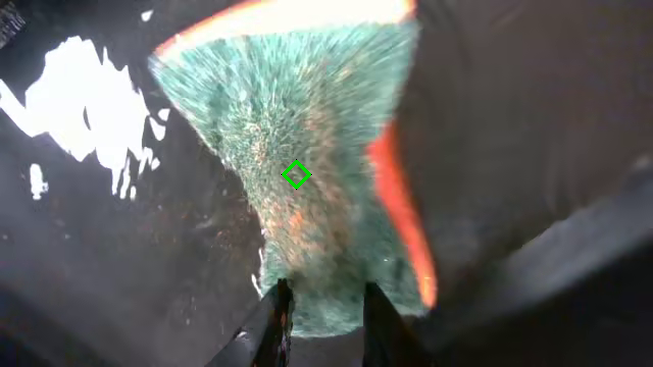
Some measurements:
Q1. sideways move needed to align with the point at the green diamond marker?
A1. 0.8 cm left

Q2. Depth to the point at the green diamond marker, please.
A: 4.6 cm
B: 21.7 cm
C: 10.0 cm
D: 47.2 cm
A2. C

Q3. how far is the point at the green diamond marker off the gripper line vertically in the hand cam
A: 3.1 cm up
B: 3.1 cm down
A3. A

